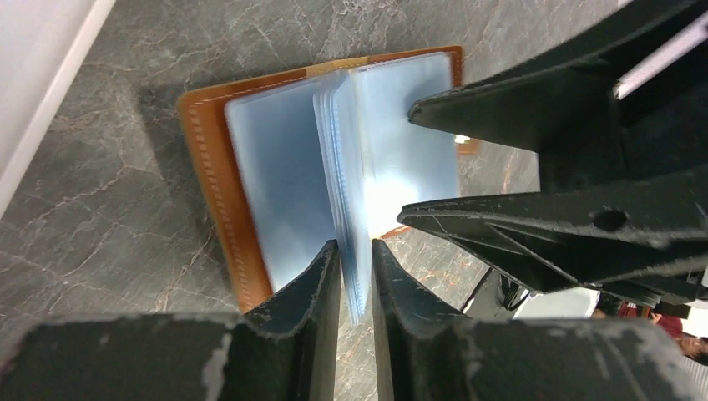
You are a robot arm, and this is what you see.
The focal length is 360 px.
is the camera less than 9 inches away from pixel (242, 83)
yes
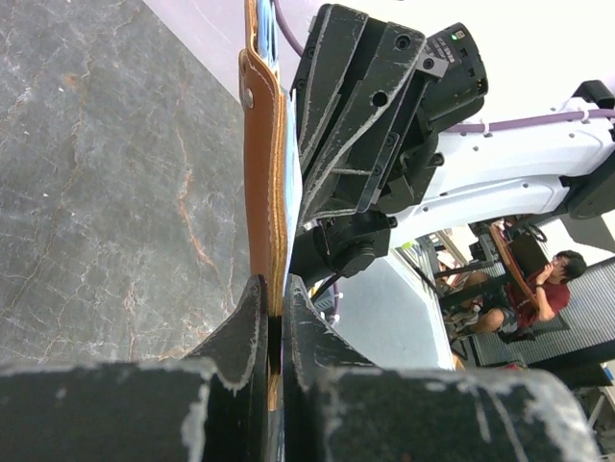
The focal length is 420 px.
is the camera less than 20 inches away from pixel (110, 254)
yes
